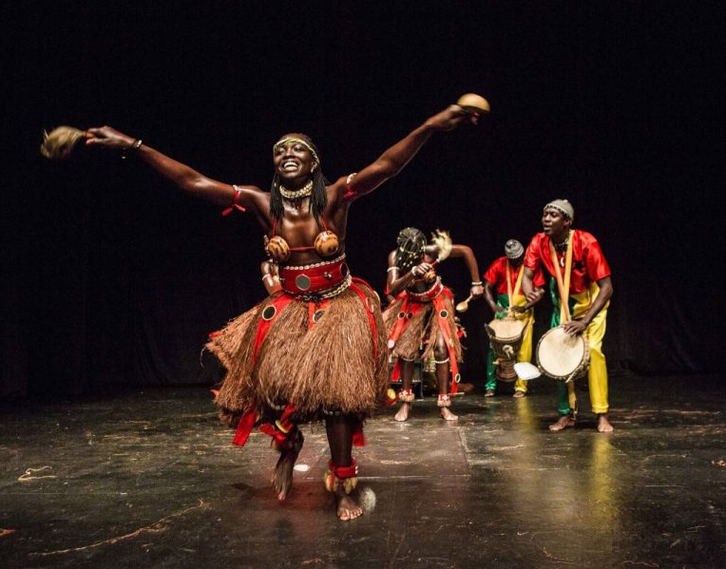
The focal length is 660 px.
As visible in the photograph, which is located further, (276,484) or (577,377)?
(577,377)

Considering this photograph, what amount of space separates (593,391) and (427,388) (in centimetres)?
296

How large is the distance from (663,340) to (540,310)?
1549 mm

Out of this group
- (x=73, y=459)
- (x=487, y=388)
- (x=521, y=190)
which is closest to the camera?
(x=73, y=459)

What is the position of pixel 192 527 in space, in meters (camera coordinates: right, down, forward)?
(-0.64, 0.91, 2.47)

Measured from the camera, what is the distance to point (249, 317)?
323 cm

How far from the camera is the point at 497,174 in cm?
816

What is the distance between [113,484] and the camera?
3212 mm

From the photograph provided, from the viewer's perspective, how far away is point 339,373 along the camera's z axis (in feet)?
8.72

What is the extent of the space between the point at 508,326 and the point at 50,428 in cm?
381

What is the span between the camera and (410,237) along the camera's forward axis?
4.78 metres

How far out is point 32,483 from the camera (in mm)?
3283

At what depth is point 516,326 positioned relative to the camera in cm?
575

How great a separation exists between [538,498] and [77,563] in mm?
1771

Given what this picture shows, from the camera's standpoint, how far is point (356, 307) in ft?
9.39

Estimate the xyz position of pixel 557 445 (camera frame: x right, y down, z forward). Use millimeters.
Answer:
(1174, 970, 4005)

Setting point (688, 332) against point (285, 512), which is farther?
point (688, 332)

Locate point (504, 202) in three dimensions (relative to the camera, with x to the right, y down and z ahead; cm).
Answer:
(175, -102, 825)

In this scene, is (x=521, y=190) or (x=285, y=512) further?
(x=521, y=190)

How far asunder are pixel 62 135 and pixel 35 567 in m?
1.64

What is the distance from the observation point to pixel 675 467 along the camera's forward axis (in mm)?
3292

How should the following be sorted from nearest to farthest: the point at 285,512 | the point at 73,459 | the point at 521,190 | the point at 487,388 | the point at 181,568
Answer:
the point at 181,568, the point at 285,512, the point at 73,459, the point at 487,388, the point at 521,190

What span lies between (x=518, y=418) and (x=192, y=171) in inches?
133
